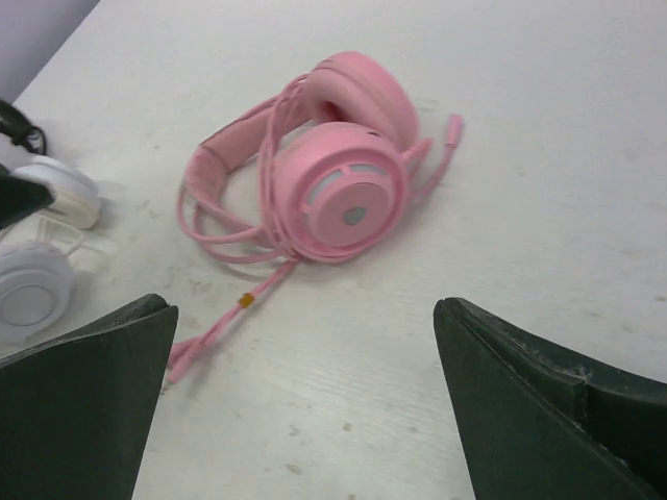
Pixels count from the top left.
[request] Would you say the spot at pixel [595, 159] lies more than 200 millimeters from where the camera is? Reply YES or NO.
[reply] YES
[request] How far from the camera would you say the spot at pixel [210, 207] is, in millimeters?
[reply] 398 millimeters
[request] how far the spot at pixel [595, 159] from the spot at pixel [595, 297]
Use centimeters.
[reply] 11.9 centimeters
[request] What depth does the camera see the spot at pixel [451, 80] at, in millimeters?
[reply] 442 millimeters
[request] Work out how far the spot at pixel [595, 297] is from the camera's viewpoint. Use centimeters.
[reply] 30.9 centimeters
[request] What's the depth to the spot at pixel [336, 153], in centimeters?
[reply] 29.5 centimeters
